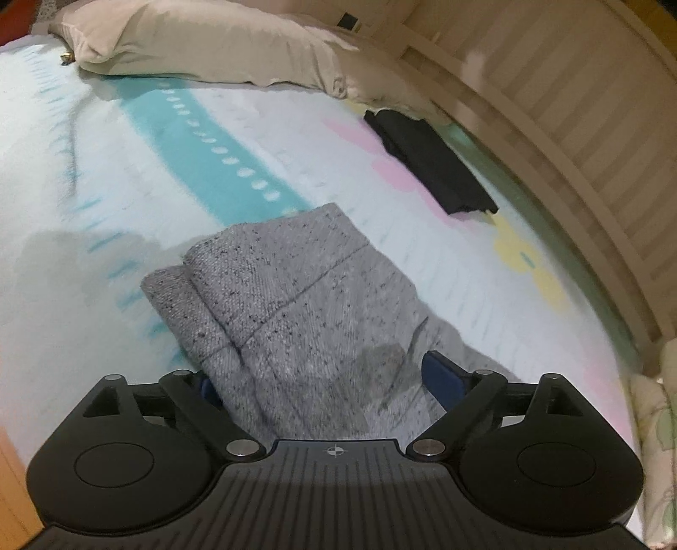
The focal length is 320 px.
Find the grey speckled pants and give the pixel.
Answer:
[287,296]

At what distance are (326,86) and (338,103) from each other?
0.140 ft

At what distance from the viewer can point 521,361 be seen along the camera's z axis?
300 millimetres

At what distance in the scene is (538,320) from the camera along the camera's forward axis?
1.298 feet

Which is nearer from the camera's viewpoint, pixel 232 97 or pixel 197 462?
pixel 197 462

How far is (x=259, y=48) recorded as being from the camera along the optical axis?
351mm

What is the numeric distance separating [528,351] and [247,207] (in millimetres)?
340

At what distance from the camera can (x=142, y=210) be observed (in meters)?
0.168

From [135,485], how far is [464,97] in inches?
48.39

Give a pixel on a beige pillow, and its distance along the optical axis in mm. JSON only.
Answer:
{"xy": [211, 42], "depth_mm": 281}

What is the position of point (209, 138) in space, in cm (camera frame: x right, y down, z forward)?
(-11.6, -13.4, 25.1)

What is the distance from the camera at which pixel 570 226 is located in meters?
0.886

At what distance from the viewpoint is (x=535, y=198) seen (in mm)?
930

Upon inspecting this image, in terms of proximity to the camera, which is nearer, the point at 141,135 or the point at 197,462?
the point at 197,462

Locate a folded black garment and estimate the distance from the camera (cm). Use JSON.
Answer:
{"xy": [431, 160], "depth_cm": 46.1}

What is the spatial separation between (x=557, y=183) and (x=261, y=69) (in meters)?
1.018

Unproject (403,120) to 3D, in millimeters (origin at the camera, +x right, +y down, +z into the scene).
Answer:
(121, -295, 502)

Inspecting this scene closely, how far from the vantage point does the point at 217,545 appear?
3.5 cm

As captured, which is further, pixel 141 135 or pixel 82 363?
pixel 141 135

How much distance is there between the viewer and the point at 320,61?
47.4 centimetres
